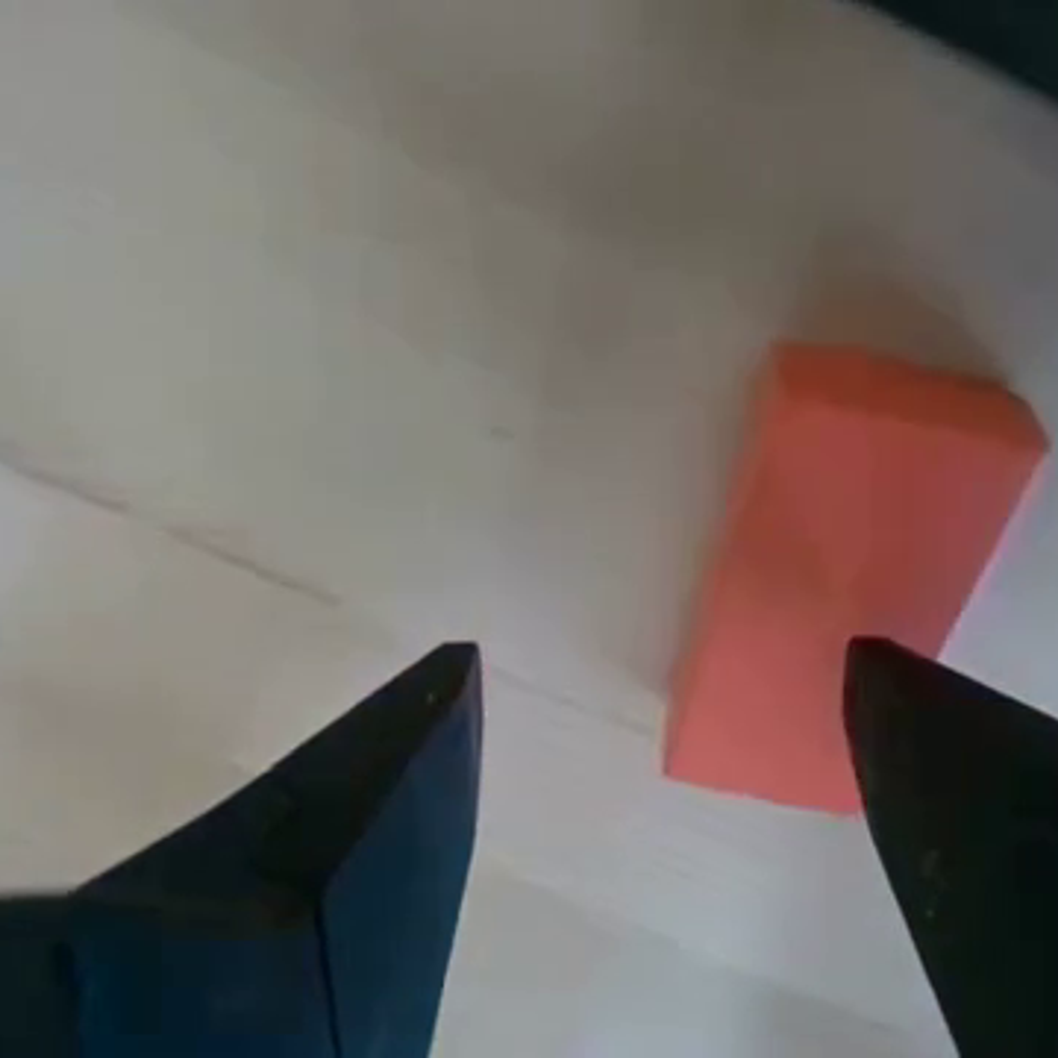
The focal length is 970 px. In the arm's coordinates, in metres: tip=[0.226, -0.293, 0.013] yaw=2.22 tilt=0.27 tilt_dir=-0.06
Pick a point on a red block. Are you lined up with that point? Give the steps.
Red block: pixel (847, 574)
Spot straight below the gripper: (681, 610)
Gap right in the image: about 0.018 m
Gap up in the image: about 0.012 m
Image right, in the arm's axes = (cos(yaw), sin(yaw)) = (cos(2.22), sin(2.22)) = (-0.605, 0.797)
Image up, in the arm's axes = (-sin(yaw), cos(yaw)) = (-0.797, -0.605)
Move = gap right * image right + gap up * image up = 0.018 * (-0.605, 0.797) + 0.012 * (-0.797, -0.605) = (-0.020, 0.007) m
New position = tip + move = (0.226, -0.293) + (-0.020, 0.007) = (0.206, -0.286) m
Length of the move = sqrt((-0.020)^2 + 0.007^2) = 0.021 m
Lined up (within 0.02 m)? 0.021 >= 0.02, so no
